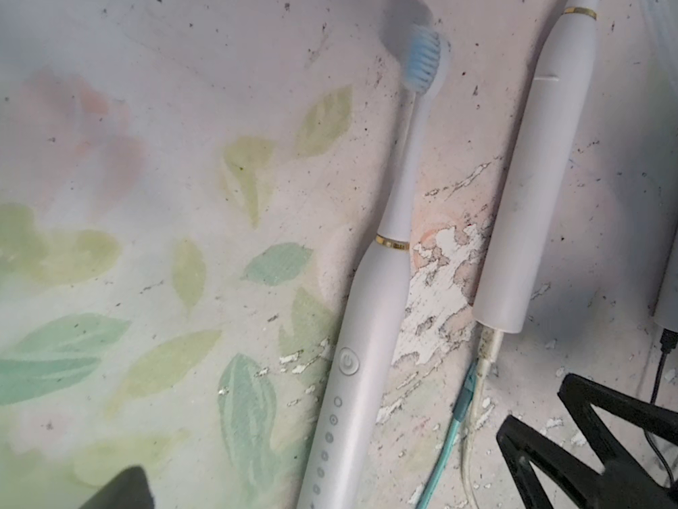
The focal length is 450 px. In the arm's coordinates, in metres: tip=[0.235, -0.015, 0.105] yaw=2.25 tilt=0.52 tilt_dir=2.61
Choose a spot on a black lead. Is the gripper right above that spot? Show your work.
Black lead: at (662, 375)
Where the gripper would land: (257, 288)
Error right in the image ≈ 0.287 m
Error up in the image ≈ -0.127 m
Image right, in the arm's axes = (cos(yaw), sin(yaw)) = (cos(2.25), sin(2.25)) = (-0.628, 0.778)
Image up, in the arm's axes = (-sin(yaw), cos(yaw)) = (-0.778, -0.628)
Move = error right × image right + error up × image up = 0.287 × (-0.628, 0.778) + (-0.127) × (-0.778, -0.628) = (-0.081, 0.303) m
New position = tip + move = (0.235, -0.015) + (-0.081, 0.303) = (0.154, 0.288) m
Length of the move = √((-0.081)² + 0.303²) = 0.314 m
Lined up (within 0.02 m)? 0.314 ≥ 0.02, so no
